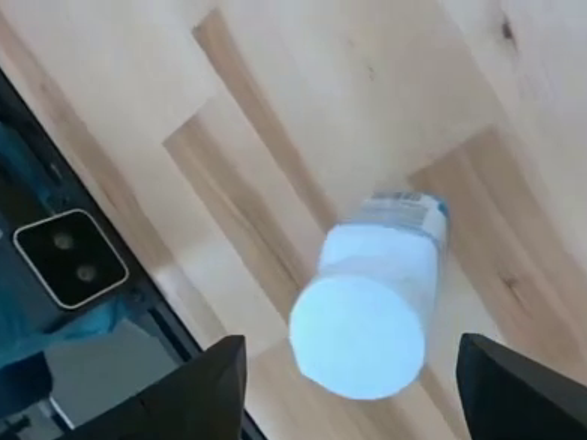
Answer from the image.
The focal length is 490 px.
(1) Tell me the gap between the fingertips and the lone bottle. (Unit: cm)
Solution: 2.4
